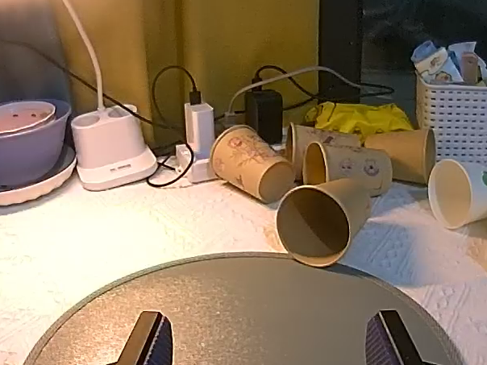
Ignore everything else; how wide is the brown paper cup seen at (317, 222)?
0.083 meters

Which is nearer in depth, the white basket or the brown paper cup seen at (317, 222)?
the brown paper cup

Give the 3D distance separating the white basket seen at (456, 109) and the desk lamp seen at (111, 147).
0.439 meters

